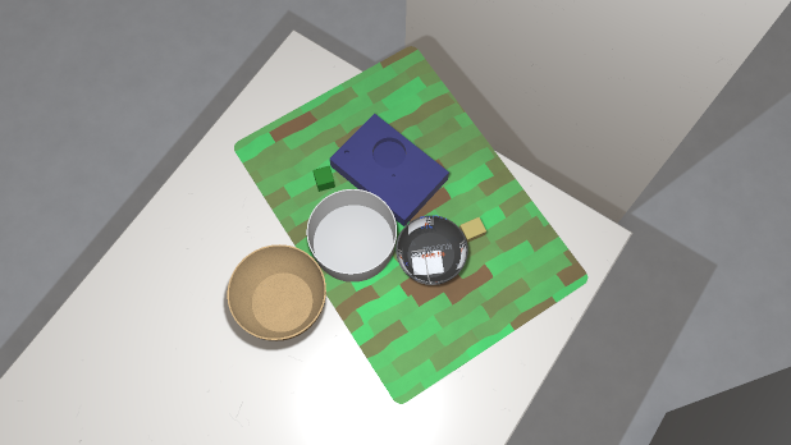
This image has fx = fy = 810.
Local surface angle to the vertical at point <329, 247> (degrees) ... 90
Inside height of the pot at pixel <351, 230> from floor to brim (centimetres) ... 4.7
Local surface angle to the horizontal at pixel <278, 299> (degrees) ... 0
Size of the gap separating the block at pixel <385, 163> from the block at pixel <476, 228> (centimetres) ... 5.8
